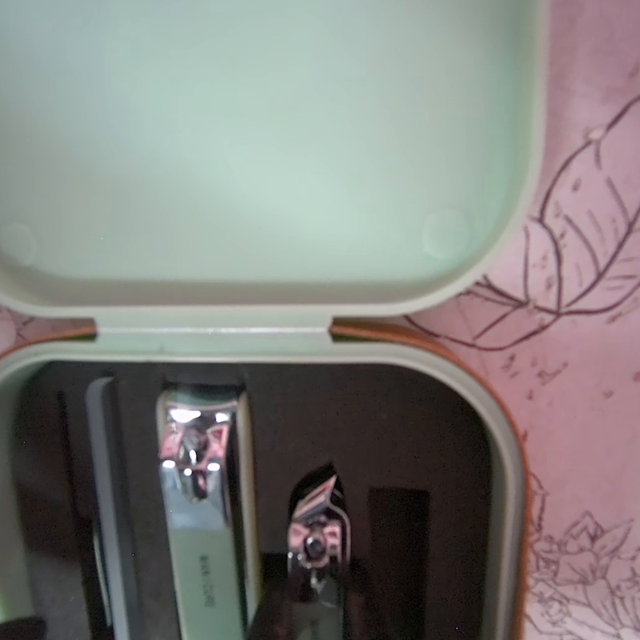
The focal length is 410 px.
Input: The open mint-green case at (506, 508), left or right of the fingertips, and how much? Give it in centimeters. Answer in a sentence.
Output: For the fingers to line up with the open mint-green case at (506, 508), the hand should shift 3.4cm to the right.
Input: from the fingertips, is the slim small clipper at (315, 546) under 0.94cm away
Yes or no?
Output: No.
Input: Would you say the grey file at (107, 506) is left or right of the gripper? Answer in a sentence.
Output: Compared with the jaws, the grey file at (107, 506) is off to the left.
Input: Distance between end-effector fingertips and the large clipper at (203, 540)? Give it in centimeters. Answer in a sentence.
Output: Measured at the fingertips, my distance to the large clipper at (203, 540) is 3.1cm.
